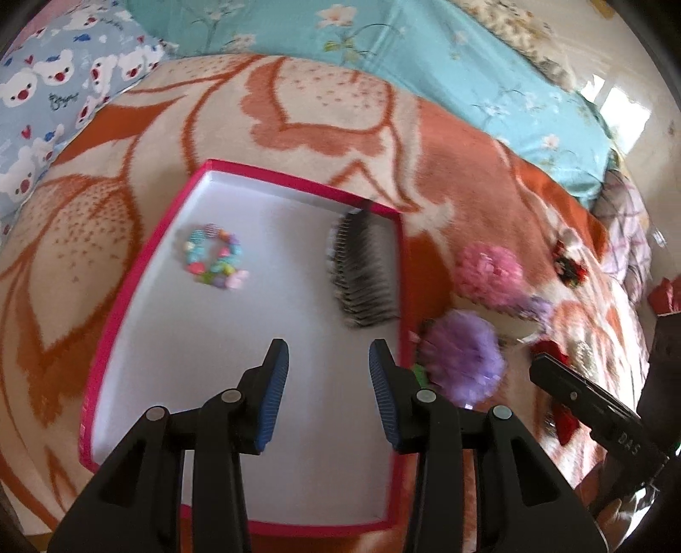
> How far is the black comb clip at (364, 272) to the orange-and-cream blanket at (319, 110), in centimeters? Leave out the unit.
29.0
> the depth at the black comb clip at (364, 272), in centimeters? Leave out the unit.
21.5
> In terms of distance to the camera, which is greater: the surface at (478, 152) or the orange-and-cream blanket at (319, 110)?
surface at (478, 152)
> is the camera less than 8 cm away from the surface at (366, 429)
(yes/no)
no
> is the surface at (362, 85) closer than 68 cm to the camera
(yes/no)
yes
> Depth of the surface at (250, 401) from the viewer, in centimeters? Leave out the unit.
7.7
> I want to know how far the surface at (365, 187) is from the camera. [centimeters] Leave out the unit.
31.0
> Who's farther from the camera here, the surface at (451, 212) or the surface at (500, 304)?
surface at (451, 212)
